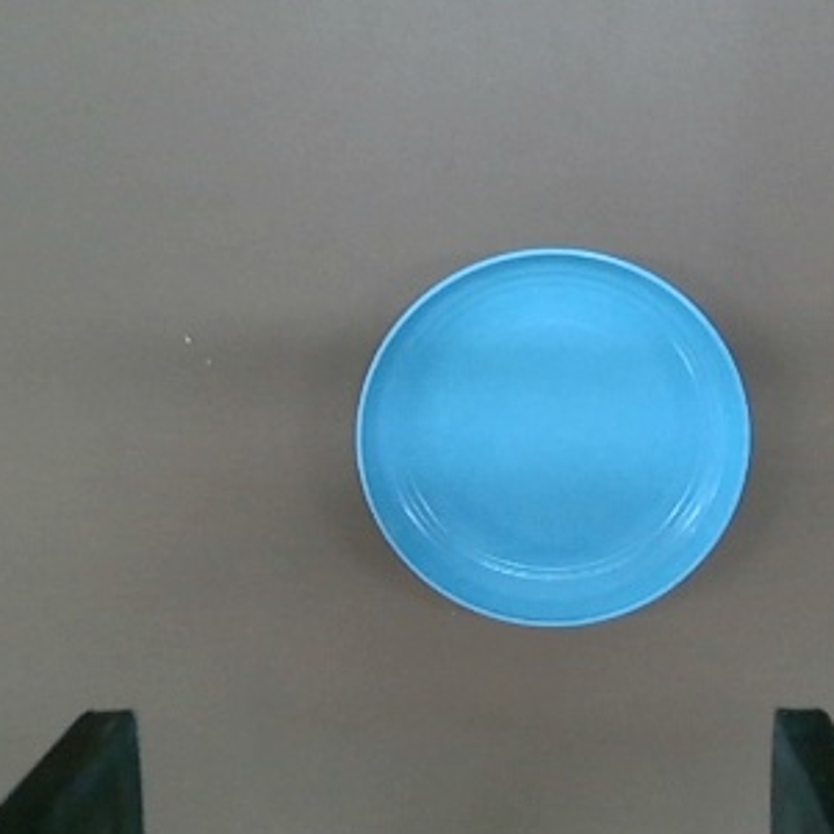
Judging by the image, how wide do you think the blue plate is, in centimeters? 19.6 centimetres
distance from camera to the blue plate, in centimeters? 55.6 centimetres
